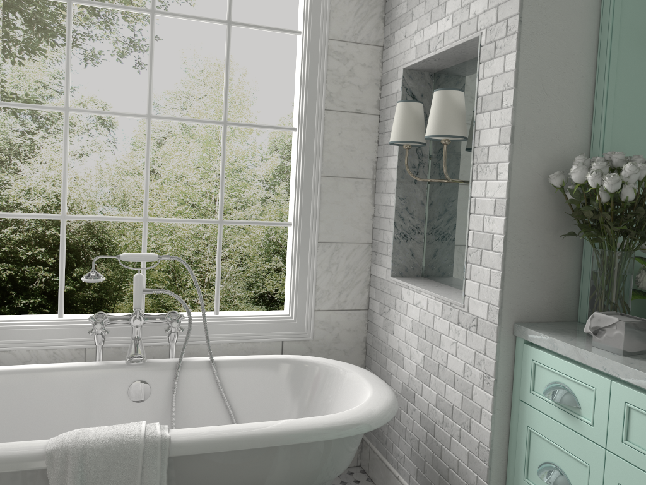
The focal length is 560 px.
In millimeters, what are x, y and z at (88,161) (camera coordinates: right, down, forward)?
(-3110, -764, 7416)

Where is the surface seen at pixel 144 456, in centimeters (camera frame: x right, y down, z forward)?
(-56, 75, 177)

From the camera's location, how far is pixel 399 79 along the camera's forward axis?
295cm

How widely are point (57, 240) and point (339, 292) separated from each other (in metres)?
5.53

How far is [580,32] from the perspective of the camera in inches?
82.8

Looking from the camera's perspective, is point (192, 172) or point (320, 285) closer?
point (320, 285)

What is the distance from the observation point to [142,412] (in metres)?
2.56

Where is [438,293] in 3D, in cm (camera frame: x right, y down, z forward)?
(52, 33, 252)

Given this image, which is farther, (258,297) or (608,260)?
(258,297)

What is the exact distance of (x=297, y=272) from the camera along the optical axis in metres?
3.08

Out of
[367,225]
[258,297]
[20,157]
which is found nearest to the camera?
[367,225]

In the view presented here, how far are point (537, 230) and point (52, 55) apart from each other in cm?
701

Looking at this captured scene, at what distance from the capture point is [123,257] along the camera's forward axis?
8.64 feet

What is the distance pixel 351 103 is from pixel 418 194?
0.64 meters

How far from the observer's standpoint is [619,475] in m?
1.63

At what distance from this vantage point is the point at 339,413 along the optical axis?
2.12 m

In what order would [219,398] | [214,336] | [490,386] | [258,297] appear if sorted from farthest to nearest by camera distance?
[258,297], [214,336], [219,398], [490,386]

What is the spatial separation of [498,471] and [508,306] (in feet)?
2.06

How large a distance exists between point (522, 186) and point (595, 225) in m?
0.28

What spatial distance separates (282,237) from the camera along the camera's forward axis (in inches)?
327

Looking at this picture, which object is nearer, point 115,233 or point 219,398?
point 219,398

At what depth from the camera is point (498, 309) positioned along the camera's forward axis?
207 centimetres

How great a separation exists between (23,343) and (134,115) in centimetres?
122
